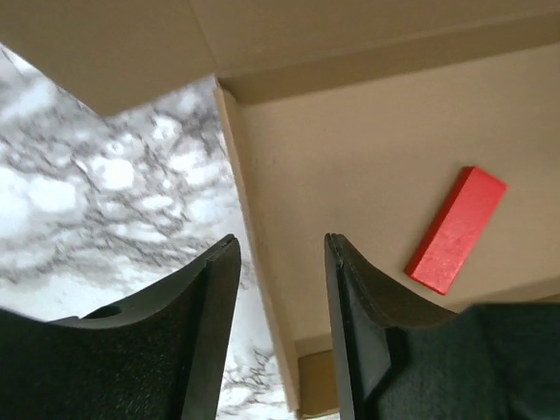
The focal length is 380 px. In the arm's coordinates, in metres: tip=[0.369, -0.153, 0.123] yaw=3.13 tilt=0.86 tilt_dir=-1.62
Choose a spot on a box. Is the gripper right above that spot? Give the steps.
Box: pixel (374, 77)
Where the gripper would land: (282, 220)
Offset right in the picture ≈ 0.063 m
Offset up in the picture ≈ 0.095 m
Picture right, in the arm's axes = (cos(yaw), sin(yaw)) = (cos(3.13), sin(3.13)) = (-1.000, 0.012)
Picture up, in the arm's axes = (-sin(yaw), cos(yaw)) = (-0.012, -1.000)
Move = offset right × picture right + offset up × picture up = 0.063 × (-1.000, 0.012) + 0.095 × (-0.012, -1.000) = (-0.064, -0.094) m
Goal = tip + move = (0.369, -0.153) + (-0.064, -0.094) = (0.305, -0.247) m
Length of the move = √((-0.064)² + (-0.094)²) = 0.114 m
Lined up (within 0.02 m)? 0.114 ≥ 0.02, so no
